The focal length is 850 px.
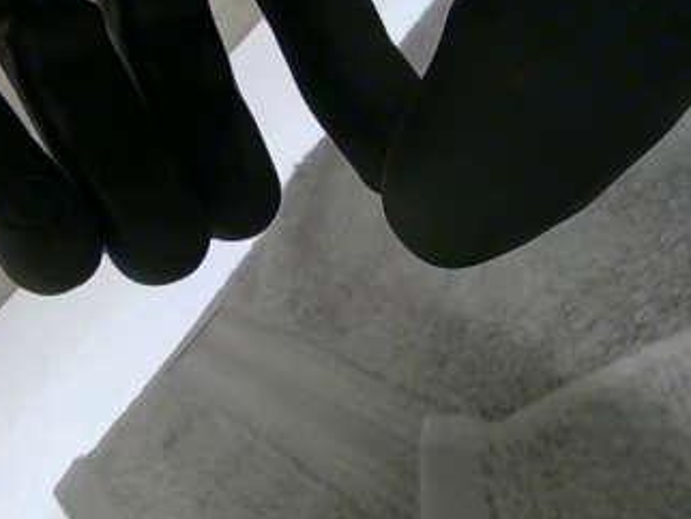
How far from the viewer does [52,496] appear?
340mm

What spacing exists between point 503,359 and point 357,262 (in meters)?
0.09

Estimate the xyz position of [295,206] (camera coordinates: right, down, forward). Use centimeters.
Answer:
(-2.2, -2.2, 36.2)

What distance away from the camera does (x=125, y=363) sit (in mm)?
377

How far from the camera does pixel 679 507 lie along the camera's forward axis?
0.17m

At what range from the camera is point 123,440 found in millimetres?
330

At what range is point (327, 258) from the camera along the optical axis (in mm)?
317

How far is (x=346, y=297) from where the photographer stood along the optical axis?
0.29 metres

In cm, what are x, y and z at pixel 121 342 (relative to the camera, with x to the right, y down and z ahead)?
(-10.8, 4.0, 39.4)

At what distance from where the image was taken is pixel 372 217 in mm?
316

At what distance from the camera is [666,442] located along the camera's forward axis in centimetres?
18.3

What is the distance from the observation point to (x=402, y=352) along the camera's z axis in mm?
256

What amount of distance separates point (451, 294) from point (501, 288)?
17 millimetres

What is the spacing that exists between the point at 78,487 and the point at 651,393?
230mm

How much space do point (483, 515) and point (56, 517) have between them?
20.1 cm

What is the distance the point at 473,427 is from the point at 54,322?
1.062 feet

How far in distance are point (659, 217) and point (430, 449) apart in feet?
0.28

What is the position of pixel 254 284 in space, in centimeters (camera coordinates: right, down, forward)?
(-3.8, 1.0, 34.2)
